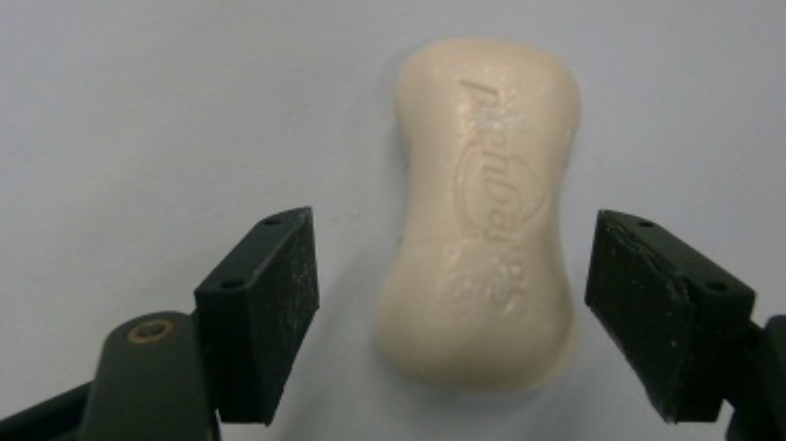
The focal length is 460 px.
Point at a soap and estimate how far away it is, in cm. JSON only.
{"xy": [476, 303], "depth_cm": 10.5}
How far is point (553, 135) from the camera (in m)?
0.115
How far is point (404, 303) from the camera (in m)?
0.110
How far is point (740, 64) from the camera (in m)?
0.158
